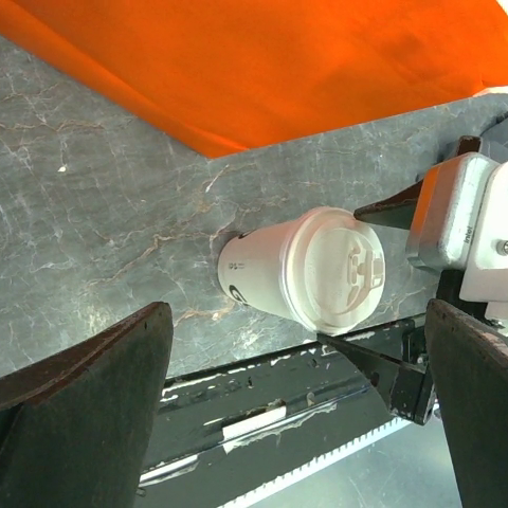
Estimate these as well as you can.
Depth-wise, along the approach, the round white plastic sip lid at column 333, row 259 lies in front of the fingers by twelve centimetres.
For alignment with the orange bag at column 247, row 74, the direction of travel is left.
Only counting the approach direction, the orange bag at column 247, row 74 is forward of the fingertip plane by thirteen centimetres.
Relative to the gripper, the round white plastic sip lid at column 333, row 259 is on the right.
